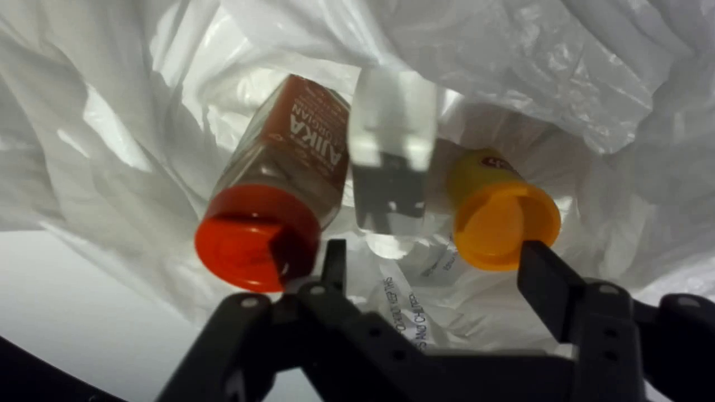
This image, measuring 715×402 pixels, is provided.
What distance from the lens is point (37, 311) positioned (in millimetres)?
413

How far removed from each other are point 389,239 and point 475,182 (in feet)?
0.170

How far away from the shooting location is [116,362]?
483 mm

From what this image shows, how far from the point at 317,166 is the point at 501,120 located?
0.112 m

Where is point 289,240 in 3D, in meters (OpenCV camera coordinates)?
(-0.024, 0.013, 0.146)

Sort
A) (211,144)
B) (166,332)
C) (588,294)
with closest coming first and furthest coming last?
1. (588,294)
2. (211,144)
3. (166,332)

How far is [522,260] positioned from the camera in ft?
0.530

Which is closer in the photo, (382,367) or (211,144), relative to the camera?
(382,367)

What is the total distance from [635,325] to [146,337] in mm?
462

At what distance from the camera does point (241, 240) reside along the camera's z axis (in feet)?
0.468

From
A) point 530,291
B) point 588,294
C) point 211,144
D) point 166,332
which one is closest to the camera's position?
point 588,294

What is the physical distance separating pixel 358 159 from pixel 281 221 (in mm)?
51

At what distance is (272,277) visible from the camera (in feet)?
0.501

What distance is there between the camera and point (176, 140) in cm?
24.0

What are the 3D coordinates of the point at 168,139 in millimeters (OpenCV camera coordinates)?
(-110, -37, 238)

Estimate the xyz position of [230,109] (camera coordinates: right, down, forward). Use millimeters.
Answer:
(-71, -52, 229)

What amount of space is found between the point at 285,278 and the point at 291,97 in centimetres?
8.9

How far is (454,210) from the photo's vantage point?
21.1 cm

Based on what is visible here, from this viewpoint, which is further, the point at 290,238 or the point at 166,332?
the point at 166,332

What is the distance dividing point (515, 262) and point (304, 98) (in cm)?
13.2

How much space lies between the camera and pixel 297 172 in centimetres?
16.4

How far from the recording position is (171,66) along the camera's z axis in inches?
8.32

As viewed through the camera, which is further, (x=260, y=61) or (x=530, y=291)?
(x=260, y=61)
